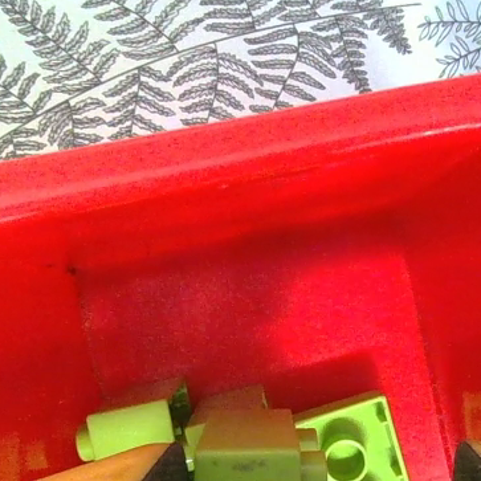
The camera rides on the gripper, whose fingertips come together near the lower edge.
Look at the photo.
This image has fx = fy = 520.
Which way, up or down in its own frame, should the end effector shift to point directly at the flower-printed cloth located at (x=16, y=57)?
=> up
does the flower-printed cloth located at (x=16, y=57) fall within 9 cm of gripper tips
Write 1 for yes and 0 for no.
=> 0
